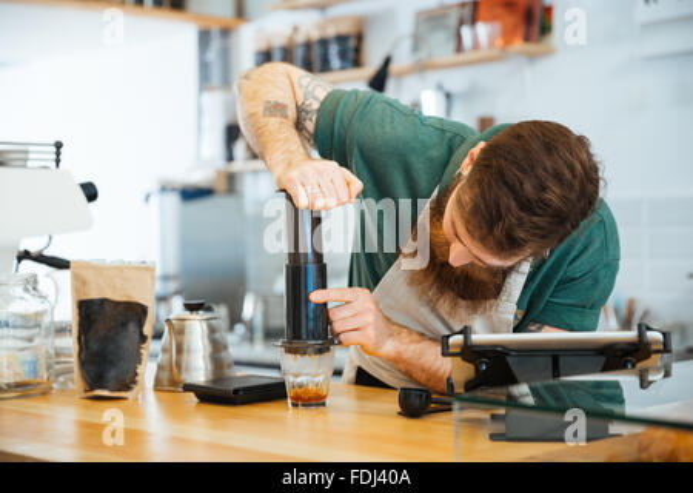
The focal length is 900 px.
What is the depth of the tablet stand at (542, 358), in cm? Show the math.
Endpoints: (443, 355), (672, 349)
True span ≈ 29.8 cm
Apparent span = √((672 − 443)² + (355 − 349)²) = 229 px
Depth = focal length × true span / apparent span = 900 × 29.8 / 229 = 117.1 cm
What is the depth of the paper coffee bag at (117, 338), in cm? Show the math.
Endpoints: (112, 262), (112, 397)
True span ≈ 23.9 cm
Apparent span = 397 − 262 = 135 px
Depth = focal length × true span / apparent span = 900 × 23.9 / 135 = 159.3 cm
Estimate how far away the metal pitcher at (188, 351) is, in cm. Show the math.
Endpoints: (193, 300), (193, 382)
True span ≈ 15.2 cm
Apparent span = 382 − 300 = 82 px
Depth = focal length × true span / apparent span = 900 × 15.2 / 82 = 166.8 cm
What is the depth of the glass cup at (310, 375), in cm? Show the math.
Endpoints: (307, 343), (307, 406)
True span ≈ 10.3 cm
Apparent span = 406 − 343 = 63 px
Depth = focal length × true span / apparent span = 900 × 10.3 / 63 = 147.1 cm
